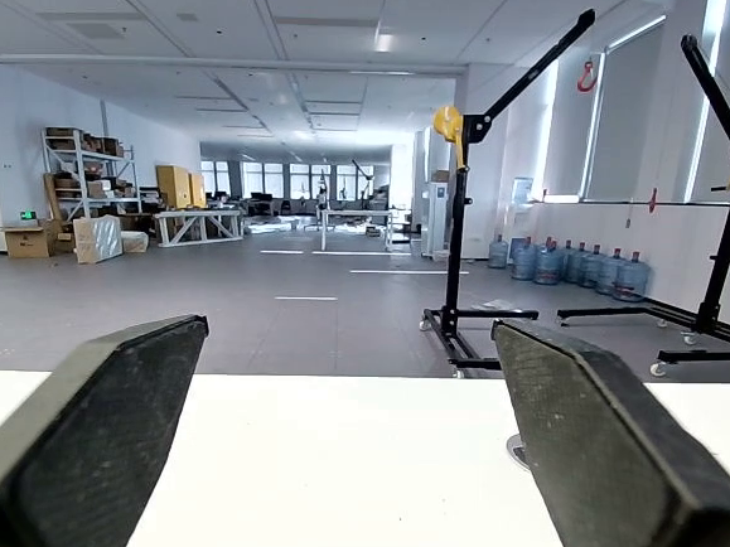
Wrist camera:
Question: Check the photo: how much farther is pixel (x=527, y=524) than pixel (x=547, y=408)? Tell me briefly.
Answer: Close to 6.5 in.

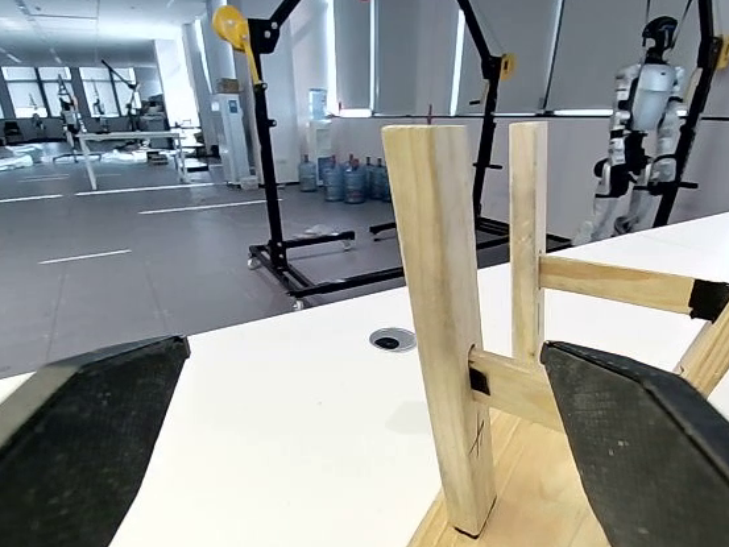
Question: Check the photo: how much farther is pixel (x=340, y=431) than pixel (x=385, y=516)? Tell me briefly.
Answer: Close to 3.0 in.

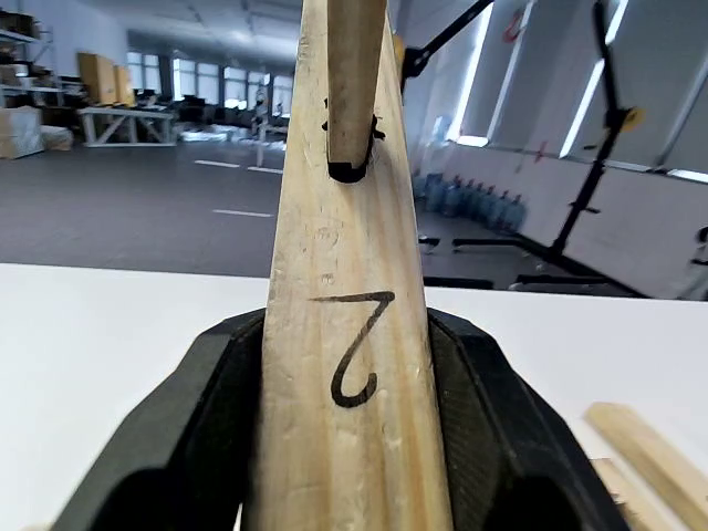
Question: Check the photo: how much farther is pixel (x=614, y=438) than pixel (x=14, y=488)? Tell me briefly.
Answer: Close to 3.9 in.

